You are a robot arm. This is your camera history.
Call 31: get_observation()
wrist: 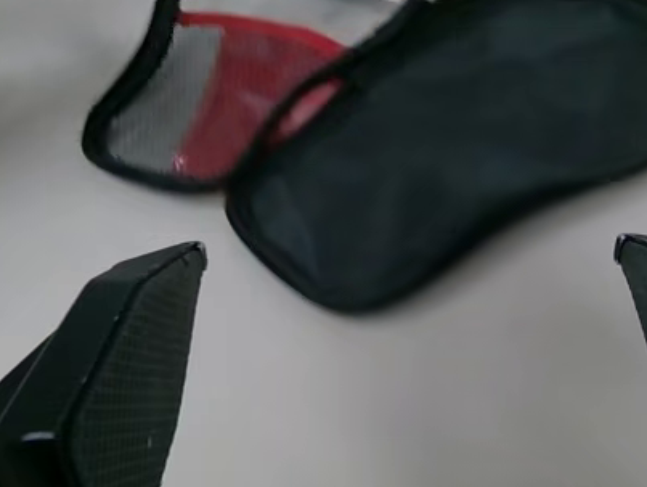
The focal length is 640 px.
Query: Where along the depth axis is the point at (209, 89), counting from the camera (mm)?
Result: 342 mm
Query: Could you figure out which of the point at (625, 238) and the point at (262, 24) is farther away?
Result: the point at (262, 24)
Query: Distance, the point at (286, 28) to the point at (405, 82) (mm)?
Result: 77 mm
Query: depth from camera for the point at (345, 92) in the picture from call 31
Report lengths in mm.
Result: 325 mm
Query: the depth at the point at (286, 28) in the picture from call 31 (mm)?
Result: 346 mm
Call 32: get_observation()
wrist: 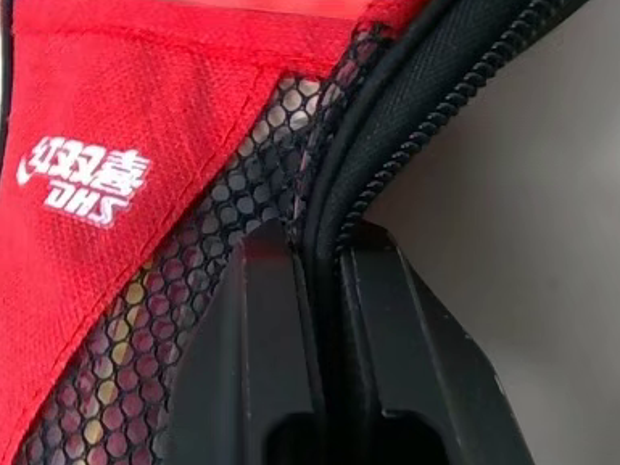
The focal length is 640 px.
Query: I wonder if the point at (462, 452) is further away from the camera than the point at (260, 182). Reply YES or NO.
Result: NO
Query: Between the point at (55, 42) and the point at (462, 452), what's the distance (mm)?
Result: 115 mm
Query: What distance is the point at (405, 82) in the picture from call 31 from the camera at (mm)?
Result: 322 mm
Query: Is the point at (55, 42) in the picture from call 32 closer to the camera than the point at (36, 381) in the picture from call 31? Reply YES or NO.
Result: NO
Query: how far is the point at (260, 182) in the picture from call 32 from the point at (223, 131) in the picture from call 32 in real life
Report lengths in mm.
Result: 13 mm
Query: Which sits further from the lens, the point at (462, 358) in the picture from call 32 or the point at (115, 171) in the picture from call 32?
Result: the point at (115, 171) in the picture from call 32
